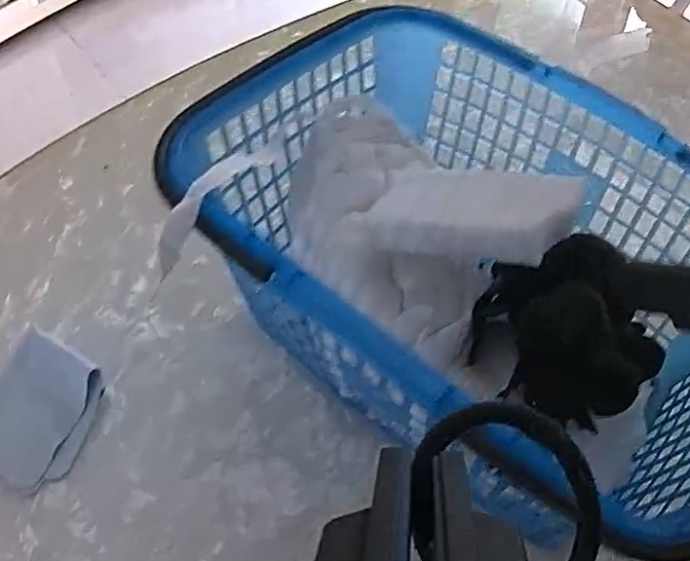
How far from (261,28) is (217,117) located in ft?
3.79

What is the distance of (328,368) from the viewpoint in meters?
0.27

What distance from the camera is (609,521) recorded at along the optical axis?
0.15m

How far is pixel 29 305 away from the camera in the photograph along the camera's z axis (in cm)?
35.4

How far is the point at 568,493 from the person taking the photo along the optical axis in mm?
156

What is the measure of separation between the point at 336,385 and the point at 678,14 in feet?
1.96

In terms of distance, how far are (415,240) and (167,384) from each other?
16.3 cm

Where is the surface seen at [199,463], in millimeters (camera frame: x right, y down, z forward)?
(-77, 93, 294)

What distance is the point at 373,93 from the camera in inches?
12.56

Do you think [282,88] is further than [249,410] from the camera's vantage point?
No

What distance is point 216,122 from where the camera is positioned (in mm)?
257

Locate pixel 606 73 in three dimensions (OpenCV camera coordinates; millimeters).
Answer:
(234, -193, 486)

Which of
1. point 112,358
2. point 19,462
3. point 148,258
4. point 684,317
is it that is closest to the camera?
point 684,317

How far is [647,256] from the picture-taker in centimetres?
28.5

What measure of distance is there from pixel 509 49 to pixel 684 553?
9.58 inches

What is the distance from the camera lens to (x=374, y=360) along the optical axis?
0.619ft

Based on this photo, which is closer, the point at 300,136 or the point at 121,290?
the point at 300,136

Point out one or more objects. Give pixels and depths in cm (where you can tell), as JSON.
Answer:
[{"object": "white strip", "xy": [180, 220], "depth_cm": 21.5}, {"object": "black elastic band", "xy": [581, 484]}, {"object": "light blue cloth", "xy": [34, 420], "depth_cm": 30.4}]
